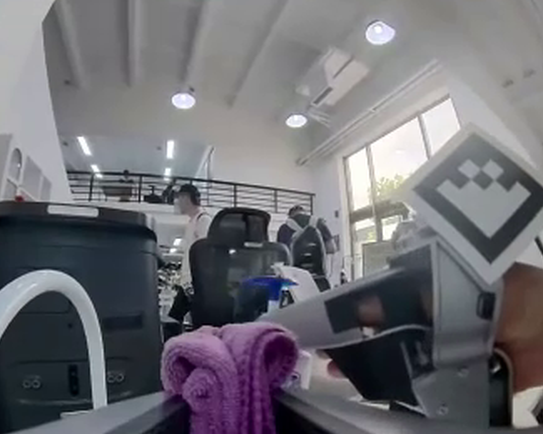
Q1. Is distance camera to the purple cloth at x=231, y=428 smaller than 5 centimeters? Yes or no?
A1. no

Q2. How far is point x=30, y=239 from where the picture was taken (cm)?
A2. 48.0

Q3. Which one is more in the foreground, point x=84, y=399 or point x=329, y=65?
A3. point x=84, y=399

